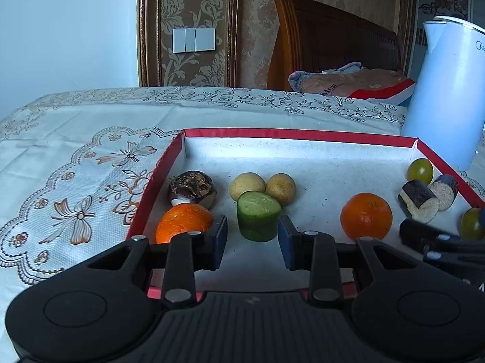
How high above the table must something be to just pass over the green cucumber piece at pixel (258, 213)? It reaches 3.1 centimetres.
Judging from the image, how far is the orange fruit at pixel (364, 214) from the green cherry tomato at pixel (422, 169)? Roughly 13.6 centimetres.
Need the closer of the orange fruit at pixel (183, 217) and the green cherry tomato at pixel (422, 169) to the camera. The orange fruit is the nearer one.
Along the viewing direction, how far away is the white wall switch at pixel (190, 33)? I'd estimate 82.5 centimetres.
